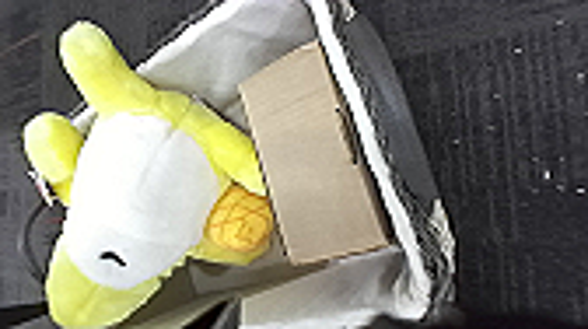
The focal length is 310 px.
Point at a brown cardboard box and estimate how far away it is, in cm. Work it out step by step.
Position in the image: (320, 194)
Endpoints: (281, 59), (339, 254)
Size in the image = √((339 - 281)² + (254 - 59)²) = 203 px
Actual size ≈ 16.3 cm
Distance = focal length · actual size / size in the image = 310 · 16.3 / 203 = 24.9 cm
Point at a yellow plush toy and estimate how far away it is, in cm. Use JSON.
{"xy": [155, 183], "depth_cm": 29.3}
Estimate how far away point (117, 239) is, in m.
0.293
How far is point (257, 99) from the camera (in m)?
0.267
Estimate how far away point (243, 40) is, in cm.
30.1
